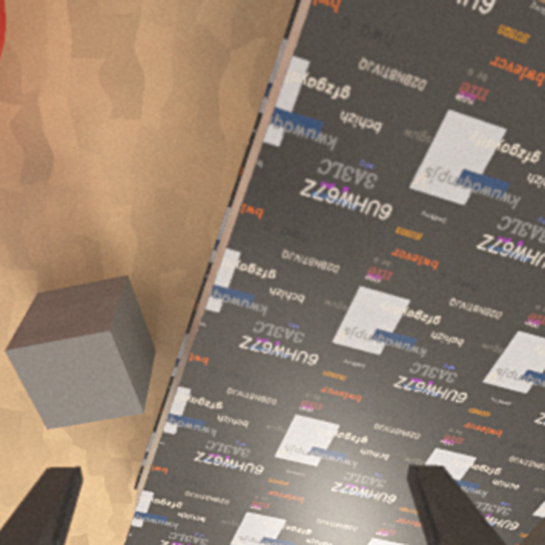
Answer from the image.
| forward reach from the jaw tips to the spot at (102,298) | 0.074 meters |
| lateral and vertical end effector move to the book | 0.048 meters right, 0.014 meters up |
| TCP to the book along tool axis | 0.057 meters |
